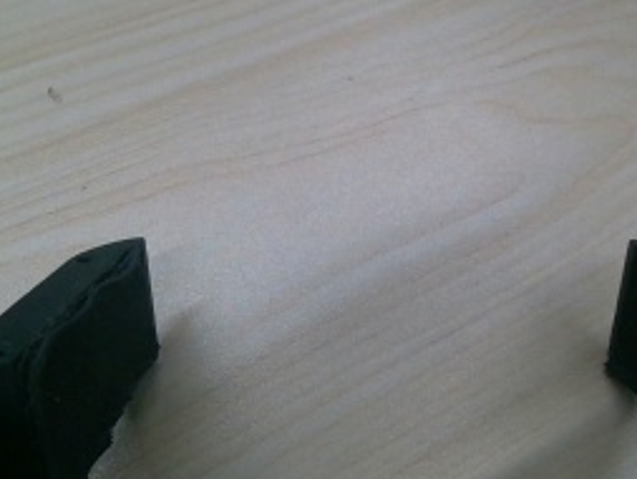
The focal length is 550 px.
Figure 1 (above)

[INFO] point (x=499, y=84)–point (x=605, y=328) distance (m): 0.06
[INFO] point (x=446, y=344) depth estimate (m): 0.10
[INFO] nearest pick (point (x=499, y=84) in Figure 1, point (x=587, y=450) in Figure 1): point (x=587, y=450) in Figure 1
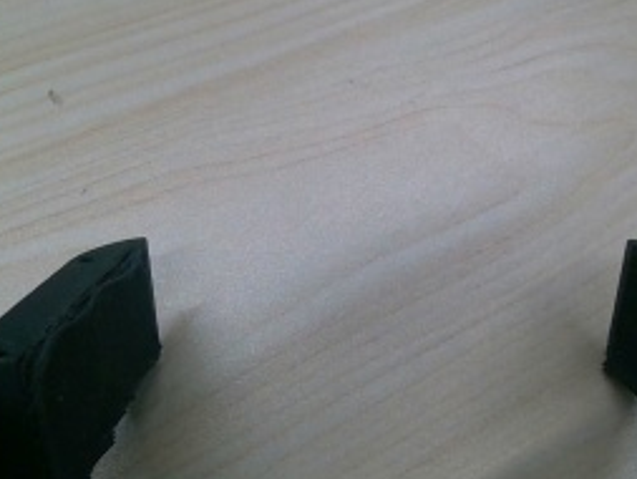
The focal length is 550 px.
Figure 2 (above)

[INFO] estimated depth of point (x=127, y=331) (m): 0.08
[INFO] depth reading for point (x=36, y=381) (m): 0.06
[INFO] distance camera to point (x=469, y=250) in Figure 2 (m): 0.11
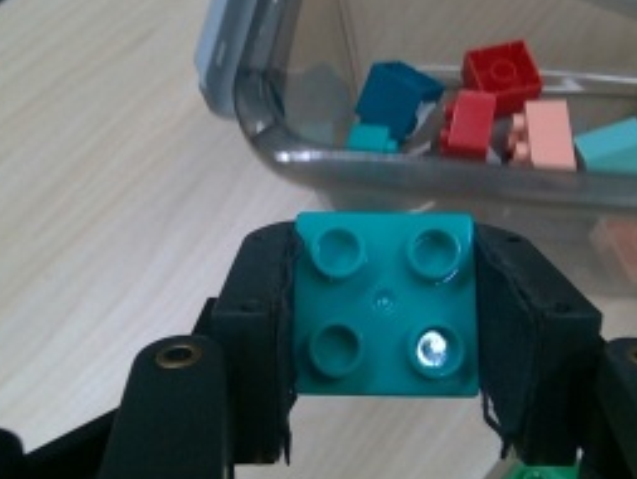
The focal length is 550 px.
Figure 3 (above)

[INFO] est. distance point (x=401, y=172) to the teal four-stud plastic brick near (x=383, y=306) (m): 0.06
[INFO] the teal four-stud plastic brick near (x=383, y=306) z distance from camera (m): 0.10
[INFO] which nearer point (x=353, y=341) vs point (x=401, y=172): point (x=353, y=341)
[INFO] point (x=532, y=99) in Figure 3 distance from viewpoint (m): 0.28
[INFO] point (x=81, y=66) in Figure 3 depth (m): 0.36
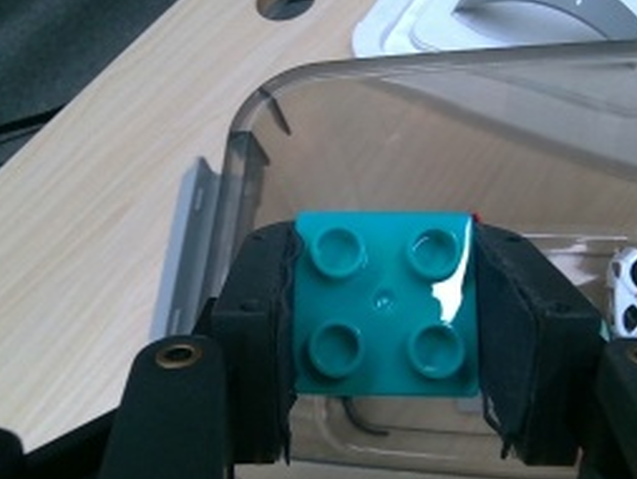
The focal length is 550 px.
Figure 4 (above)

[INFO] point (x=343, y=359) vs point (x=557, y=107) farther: point (x=557, y=107)
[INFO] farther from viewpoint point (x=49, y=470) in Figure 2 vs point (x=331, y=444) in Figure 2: point (x=331, y=444) in Figure 2
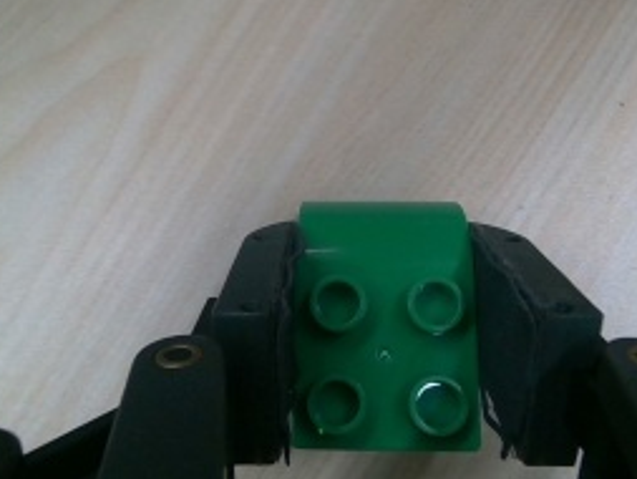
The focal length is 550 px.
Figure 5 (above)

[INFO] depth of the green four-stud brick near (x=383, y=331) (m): 0.08
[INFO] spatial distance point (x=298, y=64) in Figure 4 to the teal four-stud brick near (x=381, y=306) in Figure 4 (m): 0.33
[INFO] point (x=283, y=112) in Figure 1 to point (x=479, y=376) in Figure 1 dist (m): 0.07
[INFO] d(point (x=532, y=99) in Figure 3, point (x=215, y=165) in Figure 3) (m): 0.18
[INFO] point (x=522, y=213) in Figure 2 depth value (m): 0.11
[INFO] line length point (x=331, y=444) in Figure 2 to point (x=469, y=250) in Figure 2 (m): 0.05
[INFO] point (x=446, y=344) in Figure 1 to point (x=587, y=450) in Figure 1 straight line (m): 0.03
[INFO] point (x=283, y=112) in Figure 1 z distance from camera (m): 0.13
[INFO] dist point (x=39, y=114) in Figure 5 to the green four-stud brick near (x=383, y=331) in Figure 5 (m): 0.11
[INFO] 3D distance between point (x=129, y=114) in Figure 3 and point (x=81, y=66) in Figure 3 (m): 0.06
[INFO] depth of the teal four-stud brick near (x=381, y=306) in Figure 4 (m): 0.11
